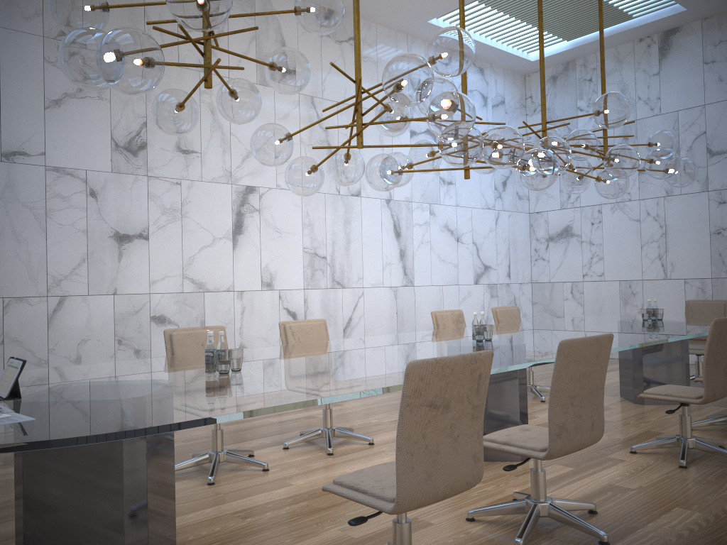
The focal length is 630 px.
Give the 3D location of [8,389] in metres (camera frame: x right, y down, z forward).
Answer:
(-1.47, 0.48, 2.61)

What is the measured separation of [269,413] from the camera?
2.28 m

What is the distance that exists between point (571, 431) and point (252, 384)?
1.53 meters

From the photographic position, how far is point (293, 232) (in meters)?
7.90

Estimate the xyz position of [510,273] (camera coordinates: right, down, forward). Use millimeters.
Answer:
(2527, 18, 10851)

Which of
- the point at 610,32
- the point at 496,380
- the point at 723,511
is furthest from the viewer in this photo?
the point at 610,32

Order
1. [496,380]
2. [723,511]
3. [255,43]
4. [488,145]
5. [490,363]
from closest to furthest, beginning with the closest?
1. [490,363]
2. [723,511]
3. [488,145]
4. [496,380]
5. [255,43]

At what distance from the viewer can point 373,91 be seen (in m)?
8.88

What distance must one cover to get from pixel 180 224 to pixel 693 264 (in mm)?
7214

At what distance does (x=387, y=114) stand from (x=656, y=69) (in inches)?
273

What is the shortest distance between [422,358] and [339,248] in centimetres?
479

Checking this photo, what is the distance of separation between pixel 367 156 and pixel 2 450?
735 centimetres

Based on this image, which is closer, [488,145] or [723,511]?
[723,511]

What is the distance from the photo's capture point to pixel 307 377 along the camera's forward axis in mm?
3010

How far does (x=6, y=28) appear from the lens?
586 cm

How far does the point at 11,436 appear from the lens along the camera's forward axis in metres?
1.92

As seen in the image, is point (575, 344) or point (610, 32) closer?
point (575, 344)

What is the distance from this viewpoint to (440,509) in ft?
11.6

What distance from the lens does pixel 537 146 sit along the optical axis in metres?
4.48

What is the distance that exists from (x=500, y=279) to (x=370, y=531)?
7857 mm

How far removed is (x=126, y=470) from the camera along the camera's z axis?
2.63m

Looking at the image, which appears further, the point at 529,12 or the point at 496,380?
the point at 529,12

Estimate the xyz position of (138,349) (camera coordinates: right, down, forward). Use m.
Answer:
(-2.34, 0.80, 6.56)
